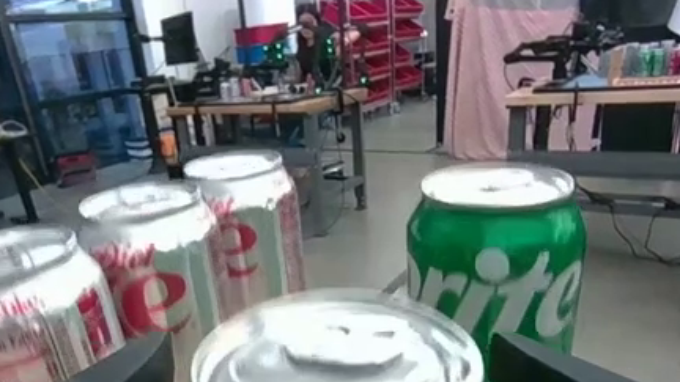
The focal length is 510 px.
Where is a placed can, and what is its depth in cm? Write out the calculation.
Location: (496, 228)
Opposite edges: (408, 260), (581, 260)
Apparent size = 581 − 408 = 173 px
Actual size ≈ 6.0 cm
Distance = focal length × actual size / apparent size = 510 × 6.0 / 173 = 17.7 cm
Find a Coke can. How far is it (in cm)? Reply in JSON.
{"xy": [147, 233], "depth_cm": 20.8}
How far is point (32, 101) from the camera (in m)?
4.176
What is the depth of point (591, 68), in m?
2.482
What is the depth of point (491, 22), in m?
3.799
